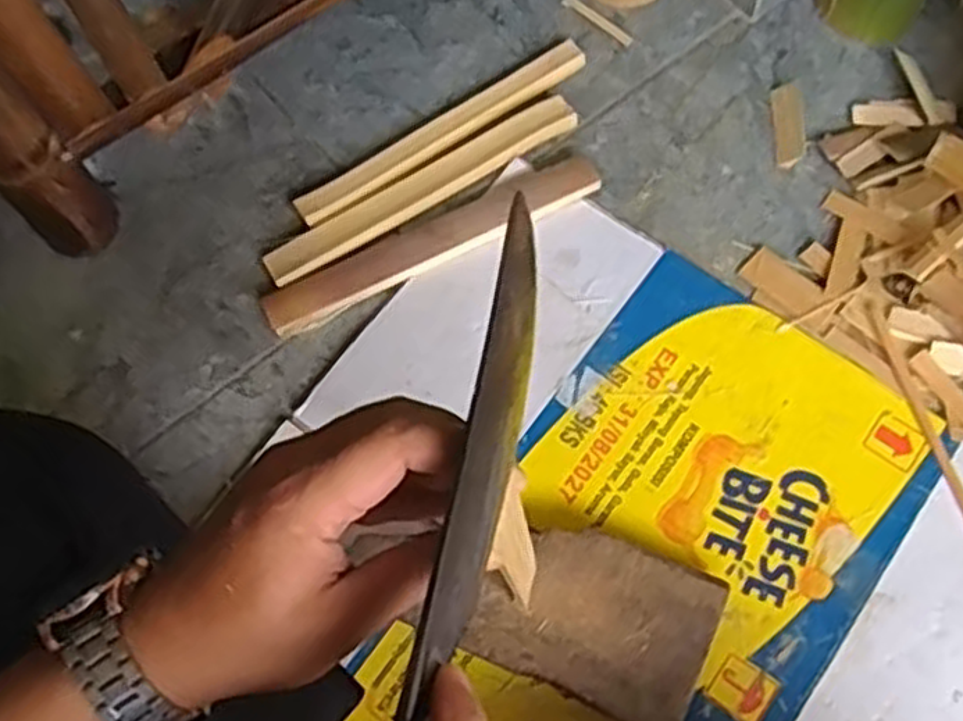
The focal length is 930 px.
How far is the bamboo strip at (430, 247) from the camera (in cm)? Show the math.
Edge pixels: (266, 322), (593, 165)
True size ≈ 28.1 cm
Apparent size = √((593 − 266)² + (322 − 165)²) = 363 px
Distance from the camera = focal length × true size / apparent size = 930 × 28.1 / 363 = 72.0 cm
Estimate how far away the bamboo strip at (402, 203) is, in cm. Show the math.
Edge pixels: (270, 276), (571, 107)
True size ≈ 27.2 cm
Apparent size = √((571 − 270)² + (276 − 107)²) = 345 px
Distance from the camera = focal length × true size / apparent size = 930 × 27.2 / 345 = 73.3 cm
